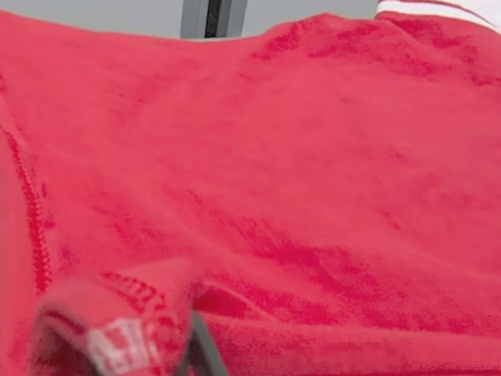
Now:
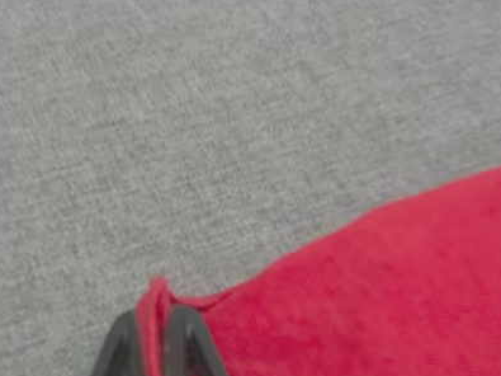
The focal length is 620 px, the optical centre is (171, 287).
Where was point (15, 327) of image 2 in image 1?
out of view
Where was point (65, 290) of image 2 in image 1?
out of view
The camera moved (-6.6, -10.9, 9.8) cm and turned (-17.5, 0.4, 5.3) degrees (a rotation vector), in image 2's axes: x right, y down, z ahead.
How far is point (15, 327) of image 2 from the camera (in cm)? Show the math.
Match in image 1: out of view, so can't triangulate
Estimated depth: about 10.6 cm
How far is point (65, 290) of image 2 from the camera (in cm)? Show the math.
Match in image 1: out of view, so can't triangulate
Estimated depth: about 11.0 cm
